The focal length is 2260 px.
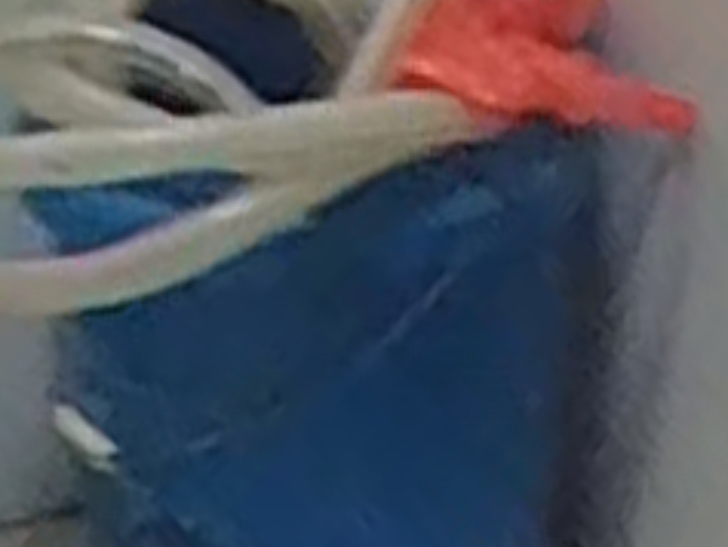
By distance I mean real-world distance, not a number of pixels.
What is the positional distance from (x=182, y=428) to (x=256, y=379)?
0.186 ft

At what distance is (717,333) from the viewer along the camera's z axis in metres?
1.201

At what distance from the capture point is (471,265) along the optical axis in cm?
115.0

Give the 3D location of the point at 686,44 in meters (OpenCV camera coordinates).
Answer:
(0.167, -0.119, 1.167)

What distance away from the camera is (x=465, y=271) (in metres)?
1.153

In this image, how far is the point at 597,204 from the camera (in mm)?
1183

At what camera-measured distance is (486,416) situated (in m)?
1.245

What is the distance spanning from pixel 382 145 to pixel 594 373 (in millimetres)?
281

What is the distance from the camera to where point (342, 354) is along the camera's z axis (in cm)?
116.3

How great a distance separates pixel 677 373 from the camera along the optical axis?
1.243 meters

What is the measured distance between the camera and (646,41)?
3.920 ft

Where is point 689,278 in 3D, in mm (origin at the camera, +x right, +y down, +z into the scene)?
(174, 2, 1205)

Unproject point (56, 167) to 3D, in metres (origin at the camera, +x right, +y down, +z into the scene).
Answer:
(-0.136, -0.047, 1.011)

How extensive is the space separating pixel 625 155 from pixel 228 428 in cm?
25.1

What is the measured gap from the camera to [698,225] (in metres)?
1.187

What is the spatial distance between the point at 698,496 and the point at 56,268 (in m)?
0.402

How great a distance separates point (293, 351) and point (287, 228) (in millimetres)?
102
